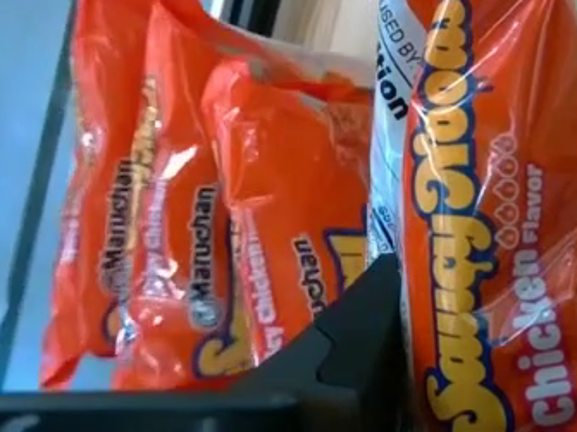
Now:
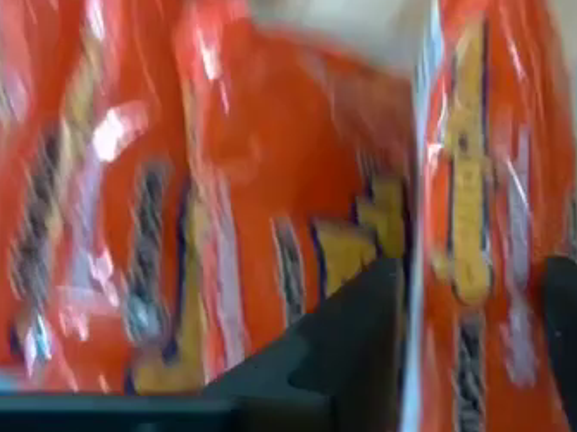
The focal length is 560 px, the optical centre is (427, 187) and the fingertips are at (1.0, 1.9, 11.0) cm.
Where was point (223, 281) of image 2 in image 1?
[257, 286]
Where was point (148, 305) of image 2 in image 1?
[206, 298]
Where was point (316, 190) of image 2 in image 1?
[325, 207]
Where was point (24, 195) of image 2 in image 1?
[107, 215]
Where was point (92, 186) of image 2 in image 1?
[158, 207]
